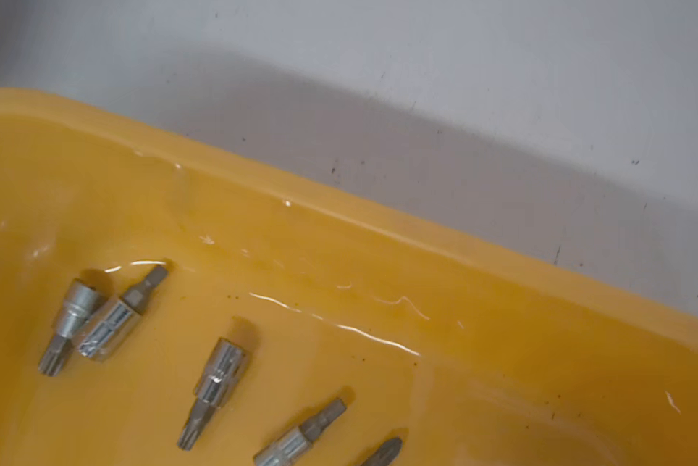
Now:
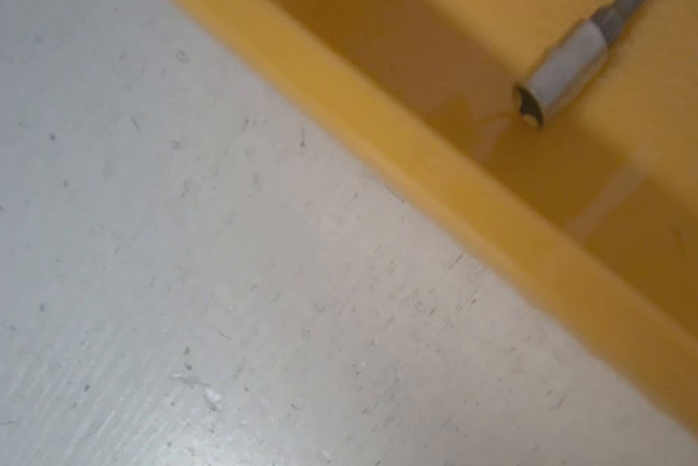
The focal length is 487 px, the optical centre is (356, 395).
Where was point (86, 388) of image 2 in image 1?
out of view
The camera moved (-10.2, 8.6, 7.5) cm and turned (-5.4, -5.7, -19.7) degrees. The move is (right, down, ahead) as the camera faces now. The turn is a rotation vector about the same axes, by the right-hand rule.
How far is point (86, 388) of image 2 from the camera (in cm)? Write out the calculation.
Same point in image 1: out of view, so can't triangulate
Estimated depth: about 12.9 cm
